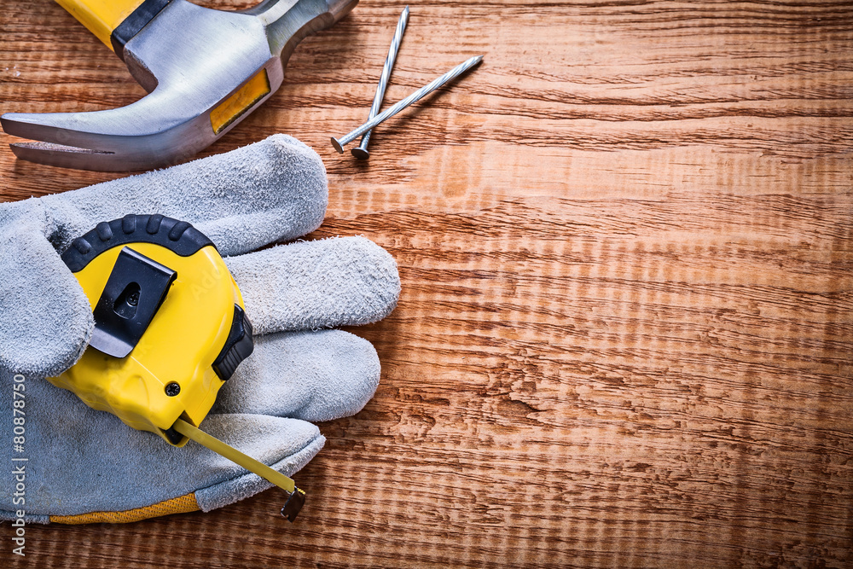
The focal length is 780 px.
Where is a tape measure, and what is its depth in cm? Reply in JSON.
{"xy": [160, 333], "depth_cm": 25.8}
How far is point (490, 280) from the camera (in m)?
0.310
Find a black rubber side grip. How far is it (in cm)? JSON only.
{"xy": [136, 234], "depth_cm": 26.6}
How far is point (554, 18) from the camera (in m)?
0.326
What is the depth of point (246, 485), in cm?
28.5
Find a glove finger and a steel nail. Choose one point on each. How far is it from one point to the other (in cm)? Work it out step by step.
Glove finger: pixel (211, 196), depth: about 30.1 cm
Steel nail: pixel (405, 103), depth: about 31.4 cm
Difference across the image: about 8.4 cm
Depth difference = 31.4 - 30.1 = 1.3 cm
Straight-line distance = sqrt(difference across the image^2 + depth difference^2) = sqrt(8.4^2 + 1.3^2) = 8.5 cm
